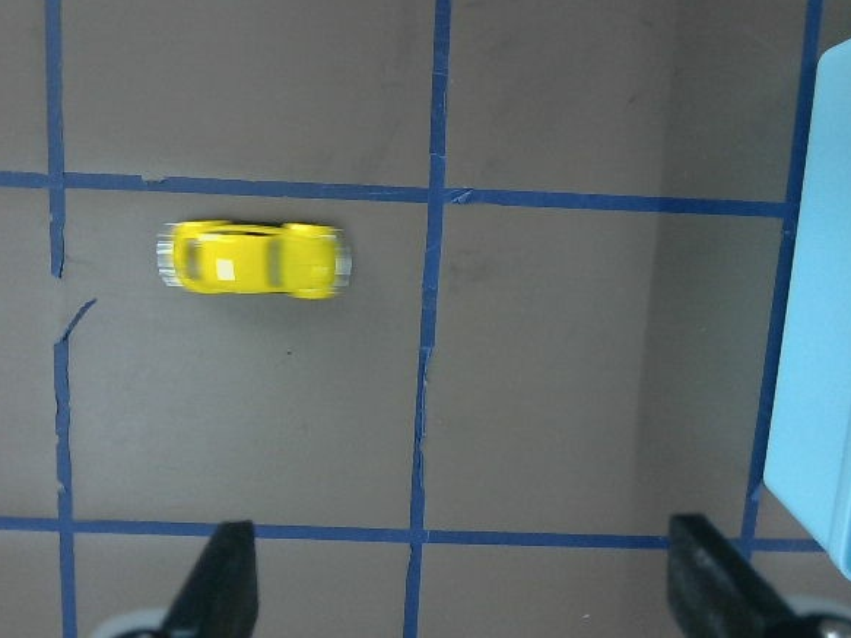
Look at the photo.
Aiming the end effector at the yellow beetle car at (210, 257) requires, in the camera image, a move up.
In the left-right direction, the yellow beetle car at (210, 257) is displaced from the claw by 5.4 inches to the left.
